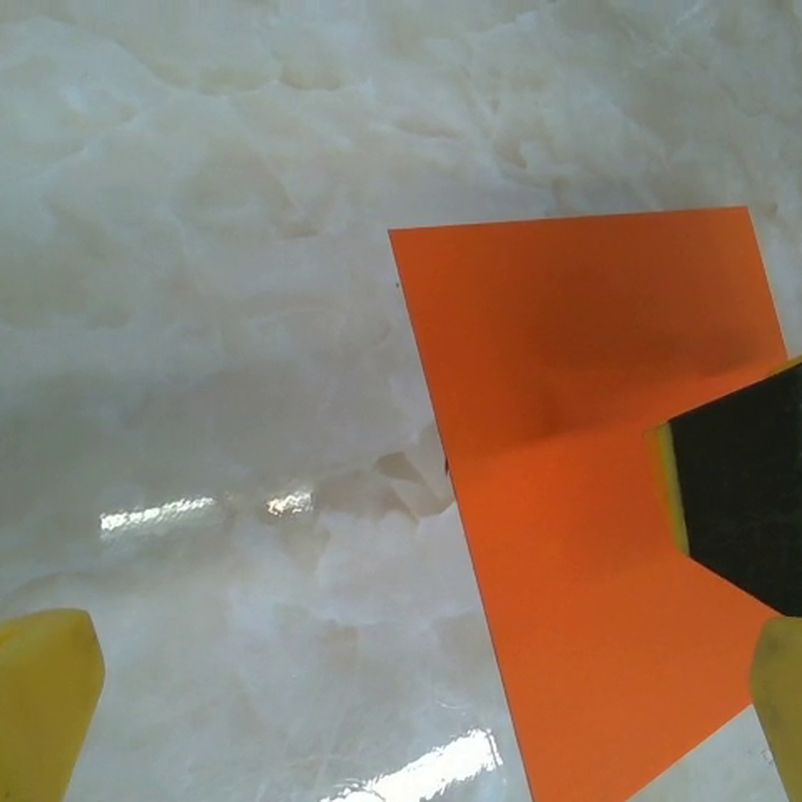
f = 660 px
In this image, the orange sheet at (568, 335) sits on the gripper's right.
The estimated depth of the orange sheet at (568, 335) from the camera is 22.5 cm.
